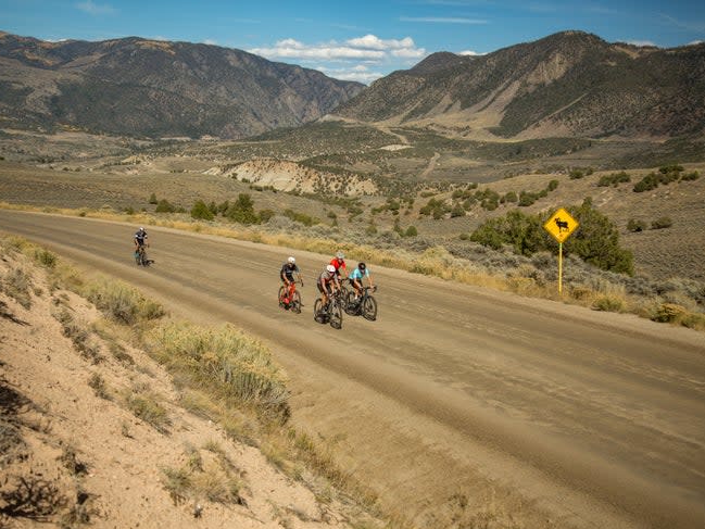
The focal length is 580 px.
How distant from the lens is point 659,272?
33721 millimetres

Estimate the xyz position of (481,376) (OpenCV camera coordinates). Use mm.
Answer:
(2436, 2110, 10996)

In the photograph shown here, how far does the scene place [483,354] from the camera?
12259mm

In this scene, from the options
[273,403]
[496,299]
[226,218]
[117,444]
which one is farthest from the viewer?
[226,218]

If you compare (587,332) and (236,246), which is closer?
(587,332)

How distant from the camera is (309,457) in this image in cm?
771

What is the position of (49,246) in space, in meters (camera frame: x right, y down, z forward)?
(-13.81, -0.84, 26.29)

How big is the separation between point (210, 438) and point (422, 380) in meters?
5.00

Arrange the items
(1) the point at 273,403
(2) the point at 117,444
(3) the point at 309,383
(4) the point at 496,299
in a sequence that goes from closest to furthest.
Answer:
1. (2) the point at 117,444
2. (1) the point at 273,403
3. (3) the point at 309,383
4. (4) the point at 496,299

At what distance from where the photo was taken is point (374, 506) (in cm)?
686

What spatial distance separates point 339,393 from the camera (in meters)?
10.3

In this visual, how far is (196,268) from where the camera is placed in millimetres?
22355

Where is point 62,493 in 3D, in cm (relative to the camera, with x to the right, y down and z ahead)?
(-221, 175, 440)

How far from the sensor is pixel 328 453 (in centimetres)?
811

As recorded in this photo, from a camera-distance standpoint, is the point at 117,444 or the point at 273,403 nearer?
the point at 117,444

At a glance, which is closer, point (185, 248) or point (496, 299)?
point (496, 299)

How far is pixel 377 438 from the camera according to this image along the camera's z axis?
870 cm

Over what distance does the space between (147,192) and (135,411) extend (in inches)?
2761

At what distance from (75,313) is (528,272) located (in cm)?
1655

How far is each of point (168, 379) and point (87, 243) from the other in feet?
73.7

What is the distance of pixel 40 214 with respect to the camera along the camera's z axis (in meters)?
43.7

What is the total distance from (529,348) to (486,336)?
1194 mm

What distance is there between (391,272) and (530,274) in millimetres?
5319
